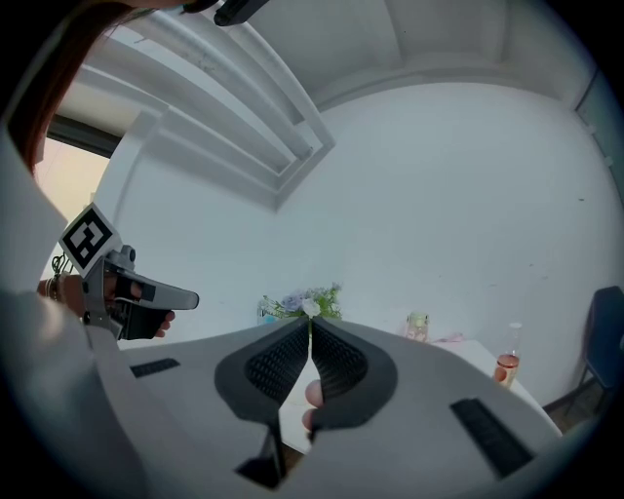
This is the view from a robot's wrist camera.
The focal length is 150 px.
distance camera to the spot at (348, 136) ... 90 cm
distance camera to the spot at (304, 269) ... 91 cm
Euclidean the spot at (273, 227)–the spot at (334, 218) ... 49 cm
